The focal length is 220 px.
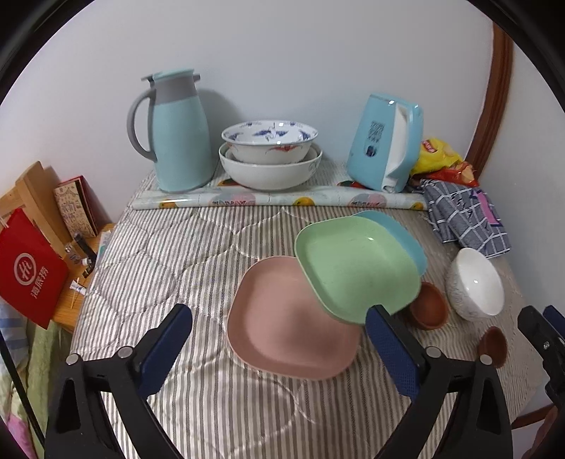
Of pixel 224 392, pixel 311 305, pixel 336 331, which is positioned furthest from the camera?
pixel 311 305

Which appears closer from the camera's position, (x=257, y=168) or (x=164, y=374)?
(x=164, y=374)

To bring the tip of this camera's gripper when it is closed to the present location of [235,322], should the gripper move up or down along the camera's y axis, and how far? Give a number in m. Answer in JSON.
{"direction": "down", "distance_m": 0.050}

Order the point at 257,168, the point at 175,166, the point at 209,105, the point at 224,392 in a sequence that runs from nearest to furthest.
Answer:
the point at 224,392 < the point at 257,168 < the point at 175,166 < the point at 209,105

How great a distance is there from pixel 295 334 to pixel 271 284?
68mm

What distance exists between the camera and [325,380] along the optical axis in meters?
0.20

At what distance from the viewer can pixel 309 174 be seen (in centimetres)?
35.8

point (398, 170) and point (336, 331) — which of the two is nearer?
point (336, 331)

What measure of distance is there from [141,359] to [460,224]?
461 millimetres

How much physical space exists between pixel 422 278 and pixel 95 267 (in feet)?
1.77

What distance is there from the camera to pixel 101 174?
0.46m

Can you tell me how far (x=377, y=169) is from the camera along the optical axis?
1.248ft

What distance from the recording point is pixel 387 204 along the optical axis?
14.78 inches

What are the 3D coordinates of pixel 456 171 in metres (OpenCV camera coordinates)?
(0.444, -0.183, 0.383)

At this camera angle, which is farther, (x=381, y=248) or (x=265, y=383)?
(x=381, y=248)

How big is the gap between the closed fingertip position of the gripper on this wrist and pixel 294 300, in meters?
0.13

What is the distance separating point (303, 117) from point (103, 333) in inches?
21.93

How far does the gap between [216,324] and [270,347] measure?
0.07 meters

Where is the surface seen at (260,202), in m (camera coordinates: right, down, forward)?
(-0.032, -0.072, 0.364)

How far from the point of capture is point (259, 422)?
164mm

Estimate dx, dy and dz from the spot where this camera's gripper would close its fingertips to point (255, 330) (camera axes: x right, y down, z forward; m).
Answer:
(-0.027, 0.061, 0.099)

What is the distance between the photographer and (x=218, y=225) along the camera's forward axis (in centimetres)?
34.4

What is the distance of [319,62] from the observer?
0.34m

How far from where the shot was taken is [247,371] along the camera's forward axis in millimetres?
202

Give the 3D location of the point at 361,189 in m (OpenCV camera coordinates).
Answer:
(0.161, -0.108, 0.393)

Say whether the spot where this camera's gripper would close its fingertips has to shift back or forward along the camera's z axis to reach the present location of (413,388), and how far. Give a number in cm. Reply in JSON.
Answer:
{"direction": "back", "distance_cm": 7.4}

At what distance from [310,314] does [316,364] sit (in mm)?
60
